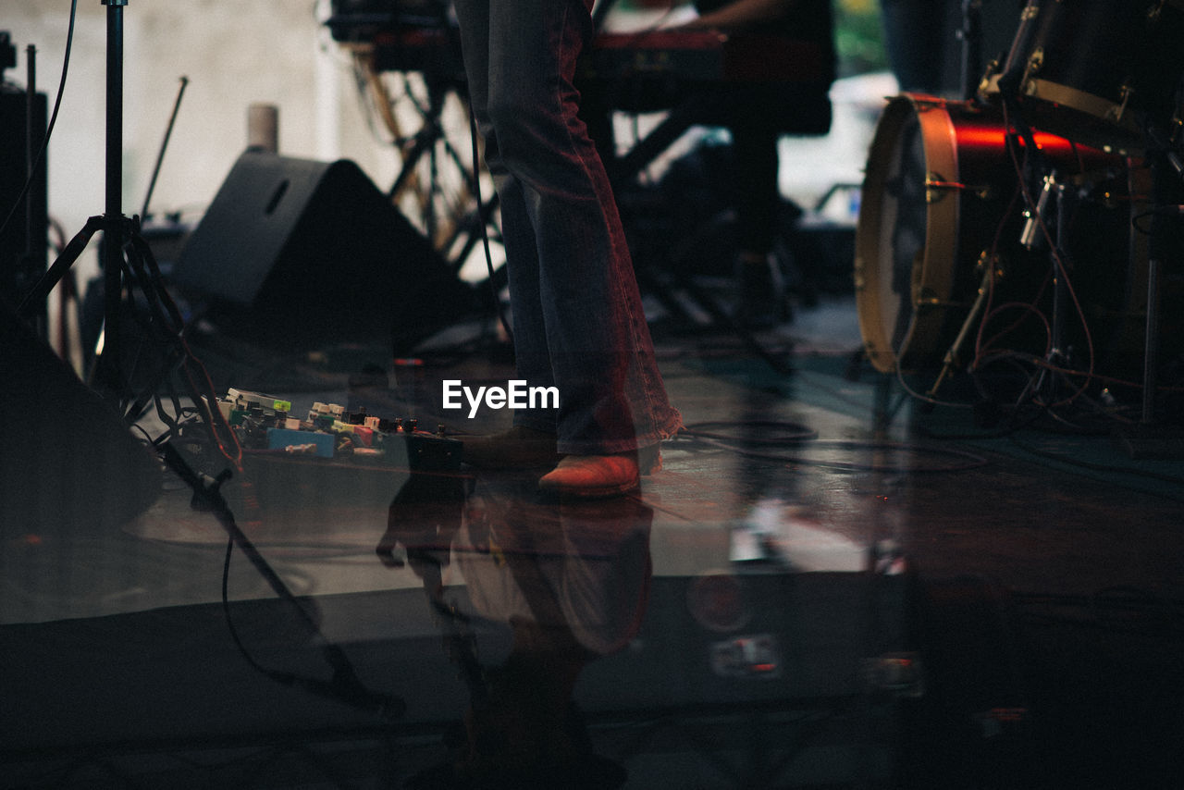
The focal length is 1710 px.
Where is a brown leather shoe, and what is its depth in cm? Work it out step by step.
Pixel: (601, 473)
Endpoints: (539, 486), (660, 462)
Size in the image = sqrt((660 - 539)^2 + (486 - 462)^2) = 123 px
Real size ≈ 19.1 cm
Distance from the camera = focal length * real size / size in the image = 1710 * 19.1 / 123 = 265.5 cm
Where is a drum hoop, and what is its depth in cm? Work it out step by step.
Pixel: (935, 227)
Endpoints: (893, 371), (926, 96)
Size in the image = sqrt((926 - 893)^2 + (371 - 96)^2) = 277 px
Real size ≈ 57.0 cm
Distance from the camera = focal length * real size / size in the image = 1710 * 57.0 / 277 = 351.9 cm
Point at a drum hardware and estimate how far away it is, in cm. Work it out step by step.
Pixel: (969, 320)
Endpoints: (933, 398), (997, 256)
Size in the image = sqrt((997 - 933)^2 + (398 - 256)^2) = 156 px
Real size ≈ 31.1 cm
Distance from the camera = focal length * real size / size in the image = 1710 * 31.1 / 156 = 340.9 cm
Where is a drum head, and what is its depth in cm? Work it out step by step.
Pixel: (905, 232)
Endpoints: (893, 370), (917, 97)
Size in the image = sqrt((917 - 893)^2 + (370 - 97)^2) = 274 px
Real size ≈ 61.4 cm
Distance from the camera = focal length * real size / size in the image = 1710 * 61.4 / 274 = 383.2 cm
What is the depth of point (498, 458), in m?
2.825
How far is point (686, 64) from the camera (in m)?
3.830
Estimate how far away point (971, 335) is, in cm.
347.8
